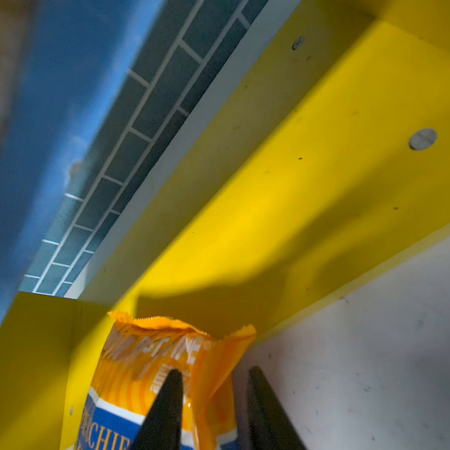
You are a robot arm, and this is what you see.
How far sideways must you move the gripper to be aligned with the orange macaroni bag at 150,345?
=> Left by 3.7 centimeters
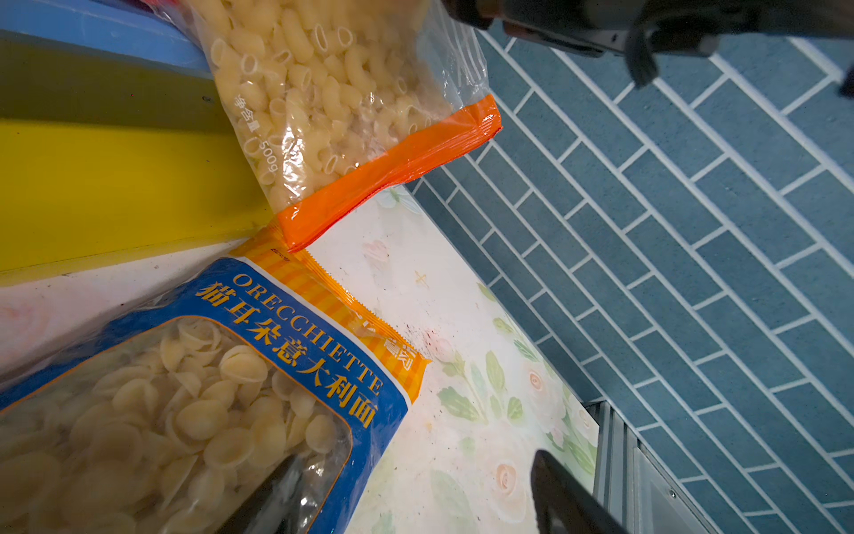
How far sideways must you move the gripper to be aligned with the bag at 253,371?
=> Left by 8.9 centimeters
